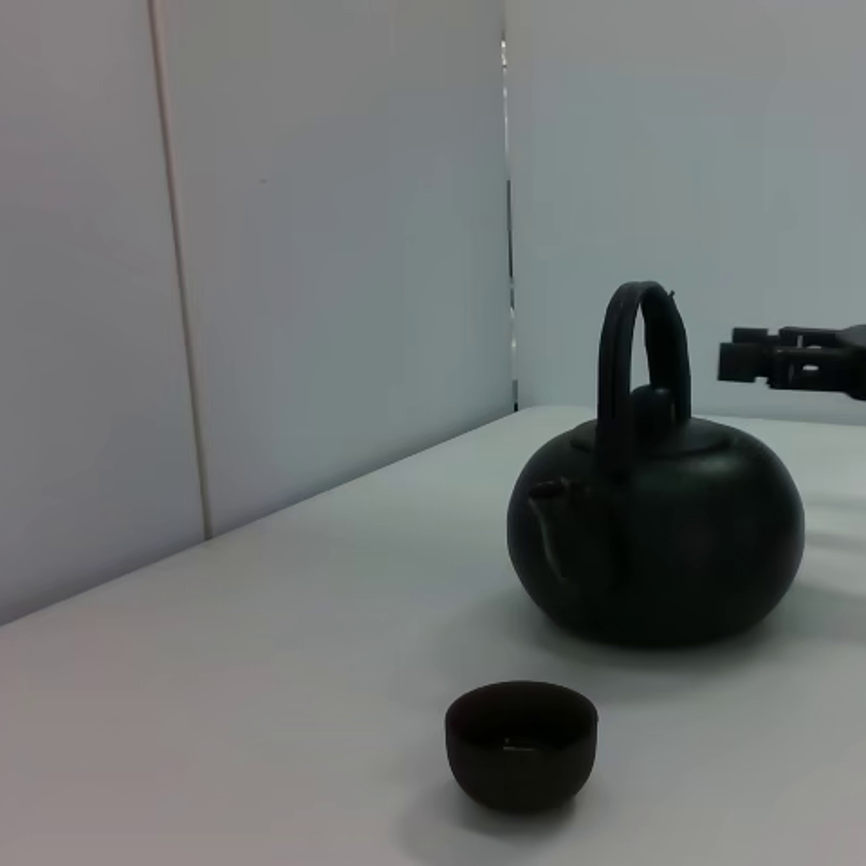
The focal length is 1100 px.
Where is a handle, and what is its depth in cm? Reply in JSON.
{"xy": [666, 338], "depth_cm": 51.0}
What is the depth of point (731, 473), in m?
0.464
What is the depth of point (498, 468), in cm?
80.0
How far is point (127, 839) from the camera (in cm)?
36.0
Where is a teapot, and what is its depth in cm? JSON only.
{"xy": [657, 518], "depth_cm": 45.0}
